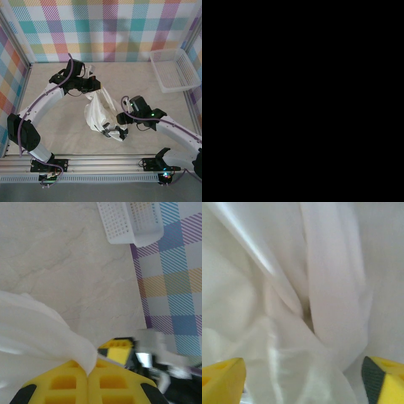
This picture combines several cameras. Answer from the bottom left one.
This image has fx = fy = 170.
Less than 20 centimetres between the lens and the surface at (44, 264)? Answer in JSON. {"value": false}
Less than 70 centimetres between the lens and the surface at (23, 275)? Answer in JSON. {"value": true}
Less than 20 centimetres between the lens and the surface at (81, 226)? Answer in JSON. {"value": false}
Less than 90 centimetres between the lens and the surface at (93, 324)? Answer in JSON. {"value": true}
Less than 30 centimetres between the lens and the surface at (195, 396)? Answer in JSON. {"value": true}
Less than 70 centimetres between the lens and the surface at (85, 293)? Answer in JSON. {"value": true}
